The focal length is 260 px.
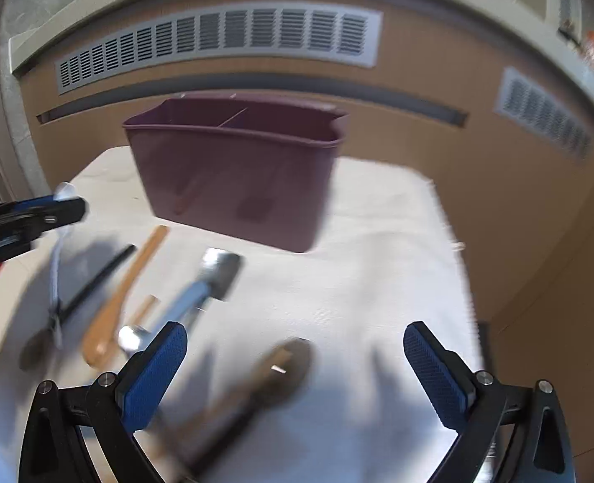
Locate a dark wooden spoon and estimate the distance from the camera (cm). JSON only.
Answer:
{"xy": [280, 374], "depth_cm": 14.7}

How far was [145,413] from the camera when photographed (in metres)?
0.060

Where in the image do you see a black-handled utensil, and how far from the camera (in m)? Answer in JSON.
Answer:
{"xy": [92, 284], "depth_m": 0.175}

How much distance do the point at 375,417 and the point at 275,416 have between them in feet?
0.201

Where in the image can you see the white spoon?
(57, 265)

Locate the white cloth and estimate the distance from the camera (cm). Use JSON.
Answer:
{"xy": [381, 278], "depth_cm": 20.2}

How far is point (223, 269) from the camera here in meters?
0.203

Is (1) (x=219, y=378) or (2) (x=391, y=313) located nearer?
(1) (x=219, y=378)

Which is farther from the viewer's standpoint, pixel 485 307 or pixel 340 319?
pixel 485 307

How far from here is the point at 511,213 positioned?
365mm

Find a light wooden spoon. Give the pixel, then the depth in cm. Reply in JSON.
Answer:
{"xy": [122, 293], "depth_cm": 17.4}

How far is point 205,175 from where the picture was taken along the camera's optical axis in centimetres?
18.5

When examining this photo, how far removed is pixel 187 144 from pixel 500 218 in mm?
516

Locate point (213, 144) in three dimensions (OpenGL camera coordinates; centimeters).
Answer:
(-5.8, 6.7, -16.2)

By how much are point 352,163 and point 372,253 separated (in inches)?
6.77

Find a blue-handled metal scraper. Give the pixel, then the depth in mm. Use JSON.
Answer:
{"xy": [209, 282], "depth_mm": 193}

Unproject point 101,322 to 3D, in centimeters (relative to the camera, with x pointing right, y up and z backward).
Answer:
(-15.3, -6.2, -15.0)

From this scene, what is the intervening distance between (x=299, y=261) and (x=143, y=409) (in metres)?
0.168

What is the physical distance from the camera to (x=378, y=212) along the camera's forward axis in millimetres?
265

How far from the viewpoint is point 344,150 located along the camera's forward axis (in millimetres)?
353

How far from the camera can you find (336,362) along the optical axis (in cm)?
15.5

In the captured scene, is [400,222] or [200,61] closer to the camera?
[400,222]

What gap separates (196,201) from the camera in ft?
0.682
